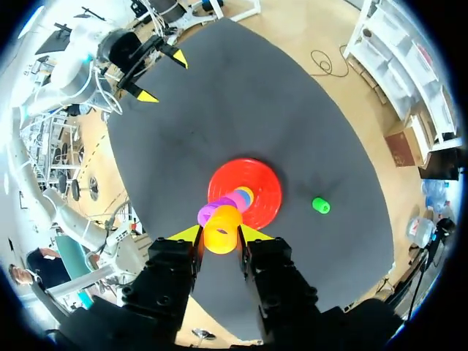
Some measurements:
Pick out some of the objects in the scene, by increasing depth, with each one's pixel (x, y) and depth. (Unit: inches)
1. green cup: [319, 204], 11.0 in
2. red plate: [251, 173], 13.0 in
3. black cable: [325, 64], 35.7 in

